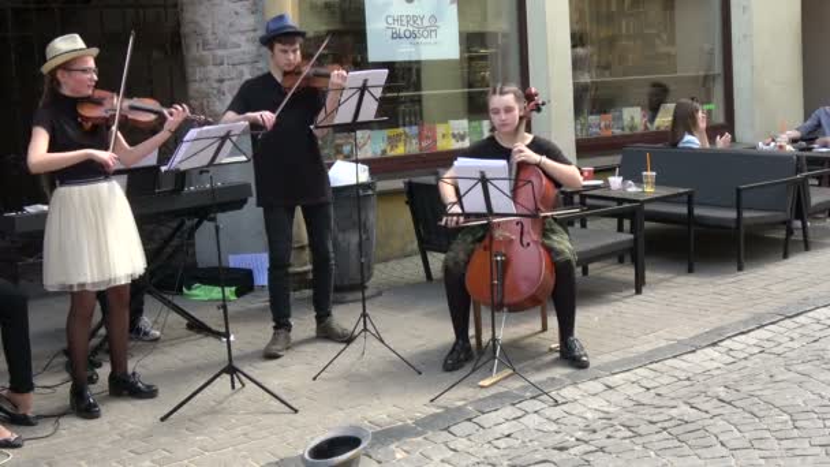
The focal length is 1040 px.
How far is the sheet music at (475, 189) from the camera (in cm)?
525.0
